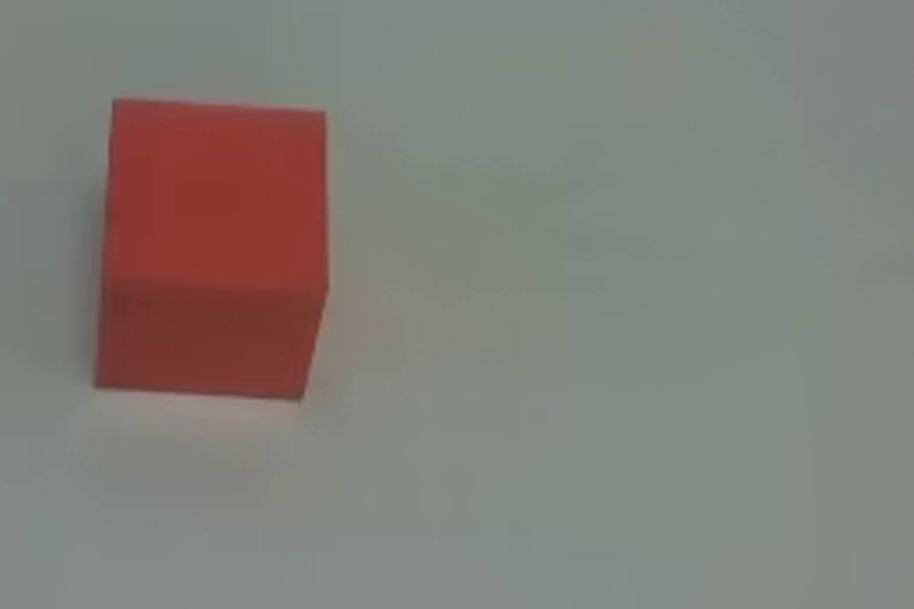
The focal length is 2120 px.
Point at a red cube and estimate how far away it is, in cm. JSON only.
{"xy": [215, 222], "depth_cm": 37.5}
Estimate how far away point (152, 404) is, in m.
0.400
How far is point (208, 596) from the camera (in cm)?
37.9
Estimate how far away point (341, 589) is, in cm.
38.4
